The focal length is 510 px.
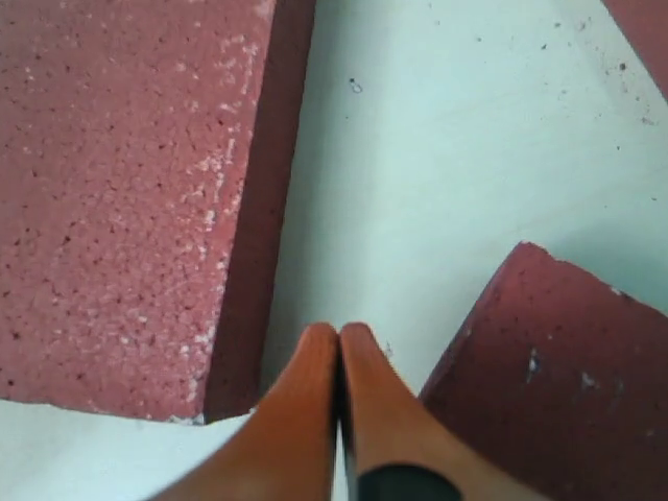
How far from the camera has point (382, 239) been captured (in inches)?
7.97

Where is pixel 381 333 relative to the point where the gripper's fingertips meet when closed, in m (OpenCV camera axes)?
(0.016, 0.008, 0.072)

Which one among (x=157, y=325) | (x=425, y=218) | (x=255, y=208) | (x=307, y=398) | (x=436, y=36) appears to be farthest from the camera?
(x=436, y=36)

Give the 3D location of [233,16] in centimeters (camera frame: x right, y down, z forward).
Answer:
(-3.5, -7.5, 18.4)

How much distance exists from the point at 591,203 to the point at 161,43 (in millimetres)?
169

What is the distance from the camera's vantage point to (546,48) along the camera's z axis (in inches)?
8.62

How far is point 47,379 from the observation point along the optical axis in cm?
15.7

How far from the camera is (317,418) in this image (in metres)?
0.078

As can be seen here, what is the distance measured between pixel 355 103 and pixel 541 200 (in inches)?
3.40

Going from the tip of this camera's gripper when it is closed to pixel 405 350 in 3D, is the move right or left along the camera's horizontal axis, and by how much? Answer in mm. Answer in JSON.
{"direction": "right", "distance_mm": 25}

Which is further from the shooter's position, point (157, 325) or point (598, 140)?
point (598, 140)

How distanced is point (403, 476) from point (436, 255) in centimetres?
14.0

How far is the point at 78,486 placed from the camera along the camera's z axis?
189mm

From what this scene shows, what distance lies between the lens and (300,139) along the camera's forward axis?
22.2cm

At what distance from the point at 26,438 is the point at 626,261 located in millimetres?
233

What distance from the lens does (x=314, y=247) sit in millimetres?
205

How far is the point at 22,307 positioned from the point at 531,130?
193 mm

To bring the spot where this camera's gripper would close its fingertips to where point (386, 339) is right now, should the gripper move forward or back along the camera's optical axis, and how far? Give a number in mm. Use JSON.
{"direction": "forward", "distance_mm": 71}

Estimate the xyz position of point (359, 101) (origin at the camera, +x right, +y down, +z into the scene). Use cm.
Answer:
(1.2, -5.5, 22.4)

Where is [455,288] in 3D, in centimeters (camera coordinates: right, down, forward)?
(4.6, 2.3, 19.3)

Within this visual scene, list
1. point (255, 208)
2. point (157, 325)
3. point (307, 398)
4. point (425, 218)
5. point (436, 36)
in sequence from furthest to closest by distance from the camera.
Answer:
point (436, 36) → point (425, 218) → point (255, 208) → point (157, 325) → point (307, 398)

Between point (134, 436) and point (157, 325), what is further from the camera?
point (134, 436)

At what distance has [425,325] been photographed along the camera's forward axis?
0.623 feet

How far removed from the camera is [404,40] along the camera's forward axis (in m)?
0.230

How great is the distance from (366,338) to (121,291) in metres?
0.093

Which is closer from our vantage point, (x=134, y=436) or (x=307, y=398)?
(x=307, y=398)

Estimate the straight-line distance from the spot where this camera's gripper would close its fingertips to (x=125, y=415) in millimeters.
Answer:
73
